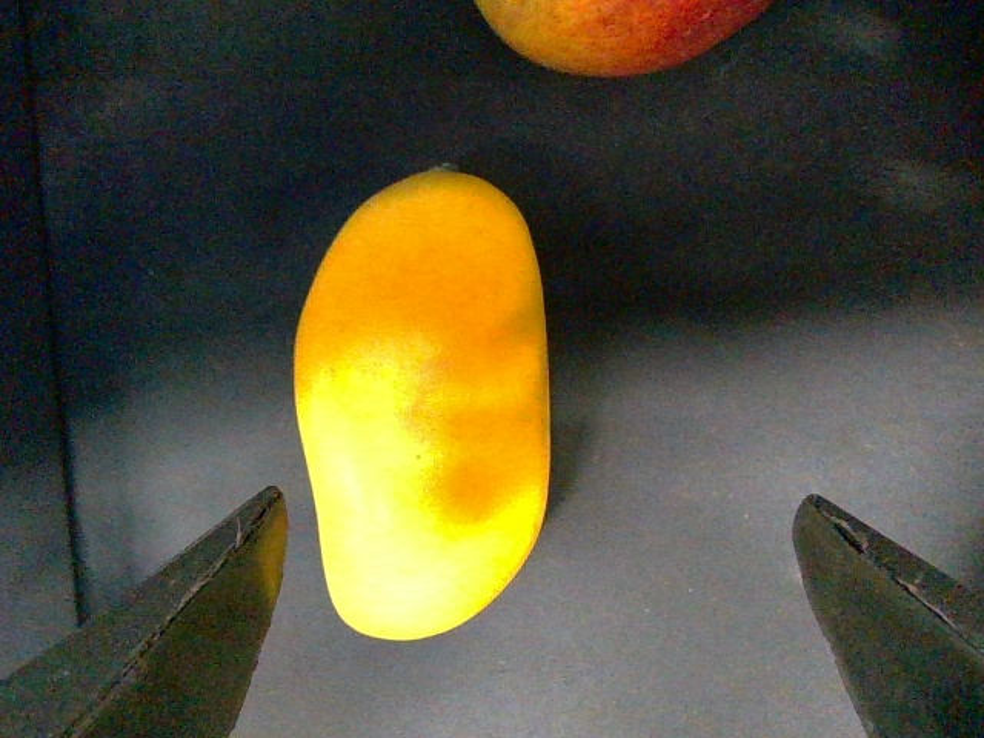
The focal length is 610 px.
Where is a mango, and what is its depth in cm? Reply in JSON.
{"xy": [423, 406], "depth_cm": 12.3}
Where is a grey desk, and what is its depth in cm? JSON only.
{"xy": [723, 463], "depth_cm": 16.2}
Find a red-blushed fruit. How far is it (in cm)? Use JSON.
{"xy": [615, 28], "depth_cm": 12.9}
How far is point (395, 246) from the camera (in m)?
0.129
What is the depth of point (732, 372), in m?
0.161
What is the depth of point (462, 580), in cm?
13.6
